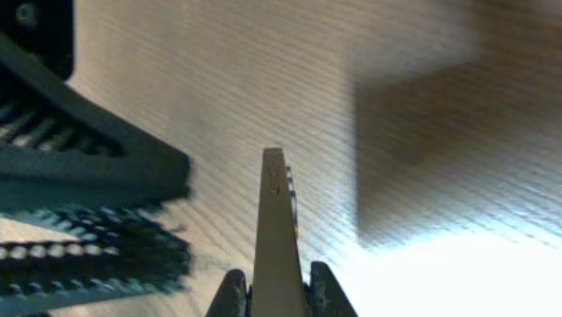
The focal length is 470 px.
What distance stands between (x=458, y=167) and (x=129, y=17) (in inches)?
9.70

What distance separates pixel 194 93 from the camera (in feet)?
0.972

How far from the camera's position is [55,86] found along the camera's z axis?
0.340ft

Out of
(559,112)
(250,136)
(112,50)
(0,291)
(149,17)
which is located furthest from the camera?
(112,50)

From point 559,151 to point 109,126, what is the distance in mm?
163

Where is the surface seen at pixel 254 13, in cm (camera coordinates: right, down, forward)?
(-1.5, -8.1, 25.7)

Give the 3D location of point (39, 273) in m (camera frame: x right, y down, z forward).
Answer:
(-0.051, 0.024, 0.098)

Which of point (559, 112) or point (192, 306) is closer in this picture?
point (559, 112)

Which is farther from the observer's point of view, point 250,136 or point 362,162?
point 250,136

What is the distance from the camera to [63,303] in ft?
0.328

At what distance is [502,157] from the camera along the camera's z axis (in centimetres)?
19.1

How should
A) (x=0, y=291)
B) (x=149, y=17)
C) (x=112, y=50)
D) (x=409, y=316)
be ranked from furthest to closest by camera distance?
1. (x=112, y=50)
2. (x=149, y=17)
3. (x=409, y=316)
4. (x=0, y=291)

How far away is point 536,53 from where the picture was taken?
177mm

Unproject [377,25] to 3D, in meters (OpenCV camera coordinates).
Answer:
(0.045, -0.062, 0.215)

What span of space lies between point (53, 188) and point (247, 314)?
0.134ft

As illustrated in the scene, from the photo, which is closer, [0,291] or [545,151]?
[0,291]

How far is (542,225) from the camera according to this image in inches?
7.32

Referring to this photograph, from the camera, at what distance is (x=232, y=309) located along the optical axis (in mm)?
77

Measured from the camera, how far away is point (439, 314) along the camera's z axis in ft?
0.713

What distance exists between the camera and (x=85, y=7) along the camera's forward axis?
360 millimetres

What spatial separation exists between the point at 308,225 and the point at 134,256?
157 millimetres

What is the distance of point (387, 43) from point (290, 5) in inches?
2.37
